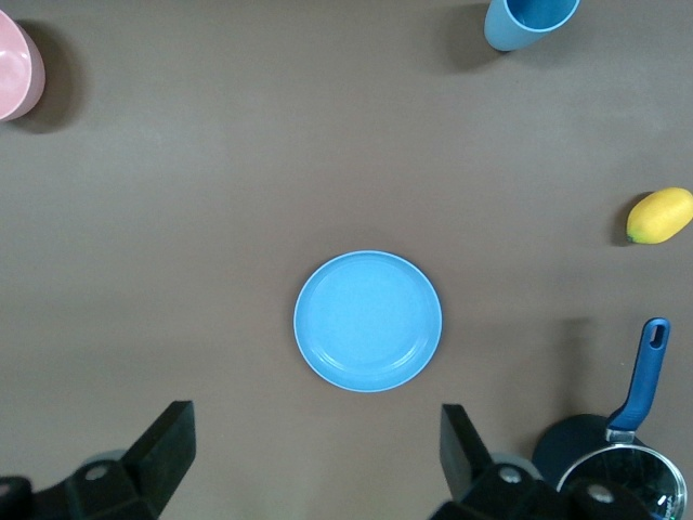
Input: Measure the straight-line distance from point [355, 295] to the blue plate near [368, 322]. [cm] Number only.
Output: 4
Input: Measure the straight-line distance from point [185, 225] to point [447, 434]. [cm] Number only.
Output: 51
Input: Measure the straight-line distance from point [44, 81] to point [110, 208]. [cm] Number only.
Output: 17
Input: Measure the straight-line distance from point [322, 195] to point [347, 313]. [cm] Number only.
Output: 16
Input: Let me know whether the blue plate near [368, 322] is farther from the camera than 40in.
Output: Nope
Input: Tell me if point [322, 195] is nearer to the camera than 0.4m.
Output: Nope
